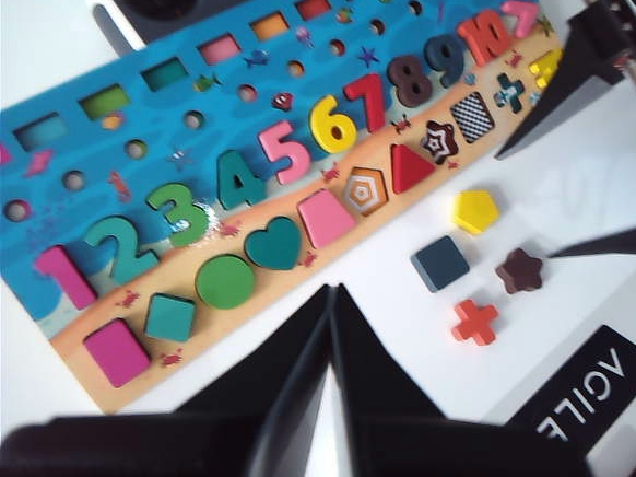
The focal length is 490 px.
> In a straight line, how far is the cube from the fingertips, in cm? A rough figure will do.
23 cm
